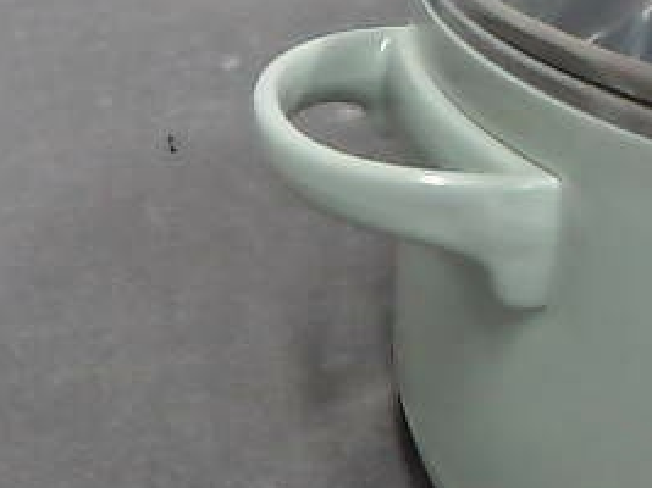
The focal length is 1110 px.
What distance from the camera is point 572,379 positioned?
0.622ft

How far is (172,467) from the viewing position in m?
0.307

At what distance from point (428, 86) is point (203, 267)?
196 millimetres

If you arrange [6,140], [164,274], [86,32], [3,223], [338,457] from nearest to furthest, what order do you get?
[338,457]
[164,274]
[3,223]
[6,140]
[86,32]

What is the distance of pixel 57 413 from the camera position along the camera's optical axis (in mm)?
330

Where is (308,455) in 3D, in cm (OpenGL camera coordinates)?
(-0.5, -5.9, -30.9)

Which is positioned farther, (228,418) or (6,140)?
(6,140)

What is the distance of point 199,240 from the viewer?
409mm

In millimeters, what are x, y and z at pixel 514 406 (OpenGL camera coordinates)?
(34, -30, -206)

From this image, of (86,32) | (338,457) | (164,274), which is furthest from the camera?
(86,32)

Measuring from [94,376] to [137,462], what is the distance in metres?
0.043

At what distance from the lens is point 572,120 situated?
172 millimetres

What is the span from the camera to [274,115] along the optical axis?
20.2 centimetres

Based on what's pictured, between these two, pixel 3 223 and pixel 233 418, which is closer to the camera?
pixel 233 418

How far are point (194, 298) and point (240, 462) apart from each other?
0.083m

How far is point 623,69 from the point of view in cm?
16.4

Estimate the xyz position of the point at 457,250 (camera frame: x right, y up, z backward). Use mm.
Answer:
(22, -1, -183)

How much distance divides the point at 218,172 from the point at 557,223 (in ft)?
0.947

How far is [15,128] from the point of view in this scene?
503mm

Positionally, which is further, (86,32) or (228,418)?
(86,32)

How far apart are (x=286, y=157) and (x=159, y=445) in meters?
0.147

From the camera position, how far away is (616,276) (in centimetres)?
17.4

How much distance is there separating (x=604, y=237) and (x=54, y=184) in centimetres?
32.0
